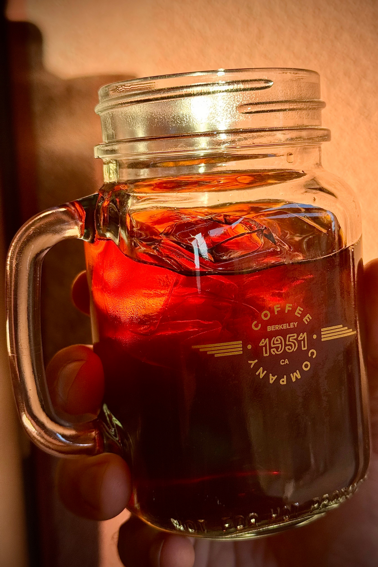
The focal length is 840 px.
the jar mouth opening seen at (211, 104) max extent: 6 centimeters
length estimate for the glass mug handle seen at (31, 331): 7 centimeters
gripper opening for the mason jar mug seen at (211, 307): 10 centimeters
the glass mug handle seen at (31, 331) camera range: 25 centimeters
